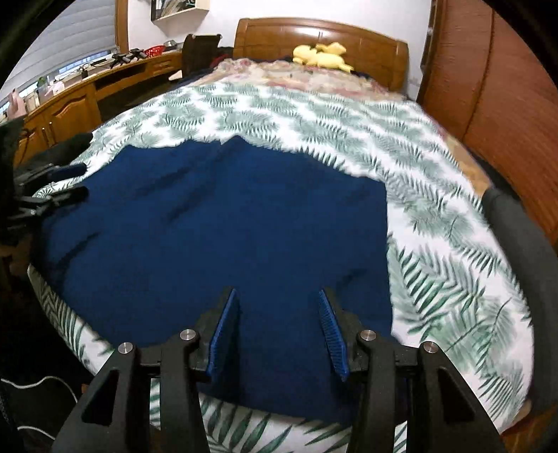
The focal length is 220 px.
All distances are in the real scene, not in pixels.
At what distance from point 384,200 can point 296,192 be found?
5.04 inches

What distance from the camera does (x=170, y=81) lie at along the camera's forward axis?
1253mm

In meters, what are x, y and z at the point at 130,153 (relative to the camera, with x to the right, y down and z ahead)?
(-0.287, -0.147, 0.344)

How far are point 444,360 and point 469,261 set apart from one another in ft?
0.830

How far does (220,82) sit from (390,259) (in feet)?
3.521

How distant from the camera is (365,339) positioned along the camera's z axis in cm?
7.2

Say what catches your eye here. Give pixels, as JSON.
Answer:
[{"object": "wooden desk", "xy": [67, 103]}]

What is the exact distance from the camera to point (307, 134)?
17.70 inches

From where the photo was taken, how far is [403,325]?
0.554ft

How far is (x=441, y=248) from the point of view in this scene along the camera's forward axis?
0.771 ft

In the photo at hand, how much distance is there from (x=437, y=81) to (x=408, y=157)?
1.071 metres

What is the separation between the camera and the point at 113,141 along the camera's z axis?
0.420 meters

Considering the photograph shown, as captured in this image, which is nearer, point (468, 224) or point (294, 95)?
point (468, 224)

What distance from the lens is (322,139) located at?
1.426 feet

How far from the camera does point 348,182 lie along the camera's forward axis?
0.303m

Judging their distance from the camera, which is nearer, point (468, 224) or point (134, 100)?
point (468, 224)

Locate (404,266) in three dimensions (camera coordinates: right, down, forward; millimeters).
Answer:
(139, 43, 216)

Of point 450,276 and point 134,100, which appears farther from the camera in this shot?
point 134,100
